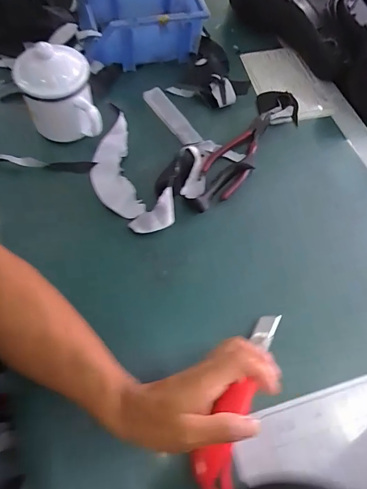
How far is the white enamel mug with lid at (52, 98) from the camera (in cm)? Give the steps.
Edge pixels: (44, 41), (68, 142)
True size parallel to the image plane ≈ 12.9 cm
Size in pixels = sqrt((68 - 44)^2 + (142 - 41)^2) = 104 px
Focal length ≈ 360 px
Depth = focal length * true size / size in pixels = 360 * 12.9 / 104 = 44.7 cm
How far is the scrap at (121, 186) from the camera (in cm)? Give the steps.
Edge pixels: (107, 132), (167, 228)
True size parallel to the image plane ≈ 14.0 cm
Size in pixels = sqrt((167 - 107)^2 + (228 - 132)^2) = 113 px
Depth = focal length * true size / size in pixels = 360 * 14.0 / 113 = 44.6 cm
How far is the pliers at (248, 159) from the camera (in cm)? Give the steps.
Edge pixels: (269, 121), (204, 195)
True size parallel to the image plane ≈ 13.2 cm
Size in pixels = sqrt((269 - 204)^2 + (195 - 121)^2) = 98 px
Depth = focal length * true size / size in pixels = 360 * 13.2 / 98 = 48.5 cm
